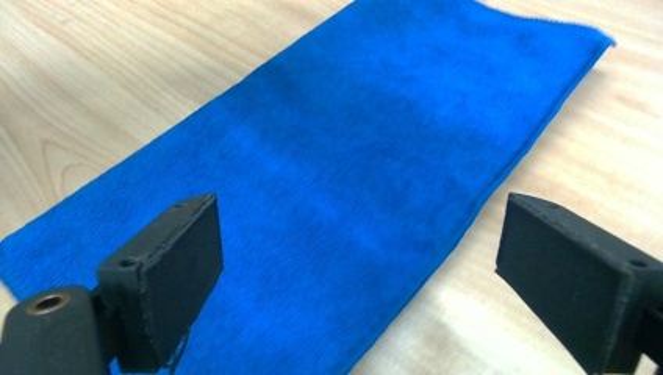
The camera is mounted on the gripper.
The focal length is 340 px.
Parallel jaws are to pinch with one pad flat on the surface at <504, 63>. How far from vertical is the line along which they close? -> 10 degrees
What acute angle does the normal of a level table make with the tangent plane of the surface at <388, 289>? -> 90 degrees
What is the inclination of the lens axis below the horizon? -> 57 degrees
